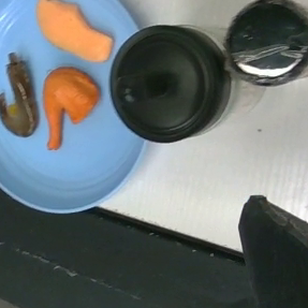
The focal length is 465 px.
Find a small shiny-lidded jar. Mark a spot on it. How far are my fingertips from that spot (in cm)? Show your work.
Where the fingertips would meet: pixel (106, 205), depth ≈ 14.9 cm
Small shiny-lidded jar: pixel (271, 42), depth ≈ 21.2 cm
Forward = object depth - fingertip depth = 21.2 - 14.9 = 6.3 cm
Right of the fingertips ≈ 7.6 cm
Down from the fingertips ≈ -6.7 cm
Straight-line distance = sqrt(forward^2 + right^2 + down^2) = sqrt(6.3^2 + 7.6^2 + (-6.7)^2) = 11.9 cm
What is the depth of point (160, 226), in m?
0.386
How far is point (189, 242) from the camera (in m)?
0.374
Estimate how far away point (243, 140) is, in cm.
33.4
